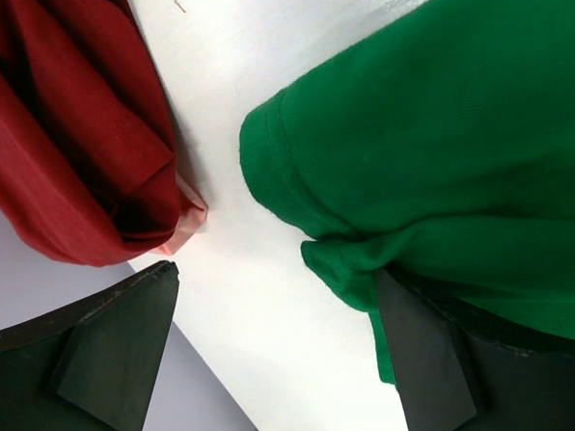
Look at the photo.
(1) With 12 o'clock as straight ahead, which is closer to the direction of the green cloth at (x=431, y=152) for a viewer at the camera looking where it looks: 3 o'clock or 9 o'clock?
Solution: 3 o'clock.
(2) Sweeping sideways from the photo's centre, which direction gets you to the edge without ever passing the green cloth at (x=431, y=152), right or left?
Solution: Left.
